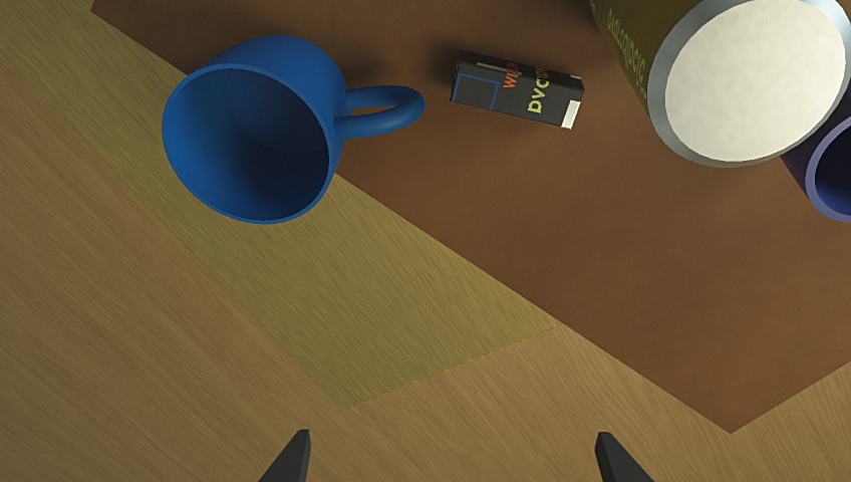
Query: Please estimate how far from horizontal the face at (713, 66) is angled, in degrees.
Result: 0°
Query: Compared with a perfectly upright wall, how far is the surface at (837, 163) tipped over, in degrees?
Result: 5°
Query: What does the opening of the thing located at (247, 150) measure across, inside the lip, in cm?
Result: 7.2 cm
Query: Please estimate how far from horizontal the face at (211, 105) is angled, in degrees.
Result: 83°
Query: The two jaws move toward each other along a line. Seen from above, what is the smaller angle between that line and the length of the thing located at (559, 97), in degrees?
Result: 10°
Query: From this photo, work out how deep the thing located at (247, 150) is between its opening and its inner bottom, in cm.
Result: 6.2 cm
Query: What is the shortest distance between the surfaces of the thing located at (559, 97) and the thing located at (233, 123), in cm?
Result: 1.5 cm
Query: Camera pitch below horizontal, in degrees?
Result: 56°
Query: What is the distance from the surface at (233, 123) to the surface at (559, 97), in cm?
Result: 16.8 cm
